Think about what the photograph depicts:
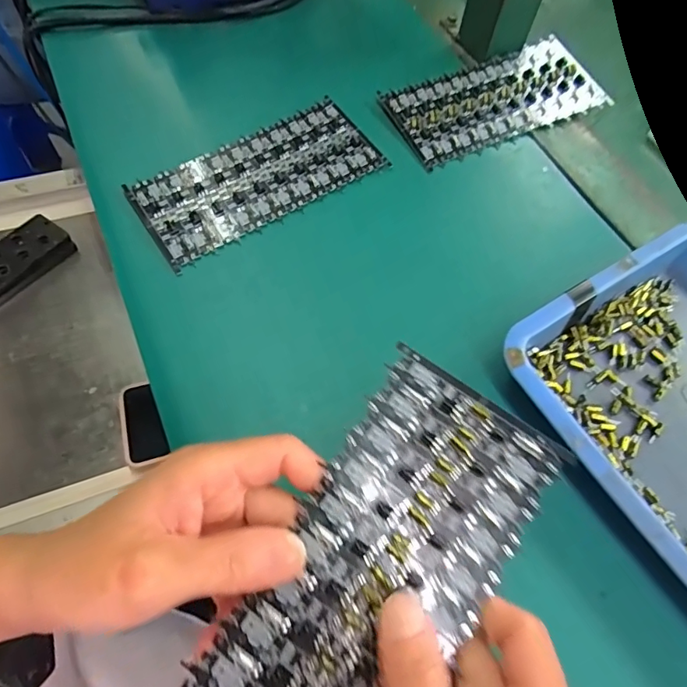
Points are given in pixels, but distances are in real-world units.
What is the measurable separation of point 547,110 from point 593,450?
0.275 metres

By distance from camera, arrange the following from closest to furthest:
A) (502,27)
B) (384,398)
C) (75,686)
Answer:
(384,398) → (75,686) → (502,27)

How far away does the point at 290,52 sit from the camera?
1.494ft

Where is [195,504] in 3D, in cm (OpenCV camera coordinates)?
(-5.2, 5.6, 16.9)

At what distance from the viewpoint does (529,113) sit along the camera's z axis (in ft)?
1.195

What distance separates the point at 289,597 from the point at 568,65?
0.427 metres

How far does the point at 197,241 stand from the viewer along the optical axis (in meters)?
0.305

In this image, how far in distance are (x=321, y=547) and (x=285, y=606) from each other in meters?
0.022

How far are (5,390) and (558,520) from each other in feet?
1.592

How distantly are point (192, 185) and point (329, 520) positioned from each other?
9.70 inches

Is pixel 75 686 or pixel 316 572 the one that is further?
pixel 75 686

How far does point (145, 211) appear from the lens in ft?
1.022

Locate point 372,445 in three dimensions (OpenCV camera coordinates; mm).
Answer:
(11, 39, 186)

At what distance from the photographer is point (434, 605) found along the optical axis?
0.170 m

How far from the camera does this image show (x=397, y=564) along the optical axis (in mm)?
174

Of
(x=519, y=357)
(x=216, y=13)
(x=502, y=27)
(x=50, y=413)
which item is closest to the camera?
(x=519, y=357)

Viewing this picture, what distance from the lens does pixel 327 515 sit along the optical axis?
0.178m

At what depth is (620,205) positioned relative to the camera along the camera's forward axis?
32.9 centimetres

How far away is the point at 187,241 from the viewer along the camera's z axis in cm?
30.3

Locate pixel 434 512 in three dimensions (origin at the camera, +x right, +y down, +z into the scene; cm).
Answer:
(3.4, 6.3, 18.0)

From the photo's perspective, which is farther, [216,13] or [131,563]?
[216,13]

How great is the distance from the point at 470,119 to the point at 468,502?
0.953 feet
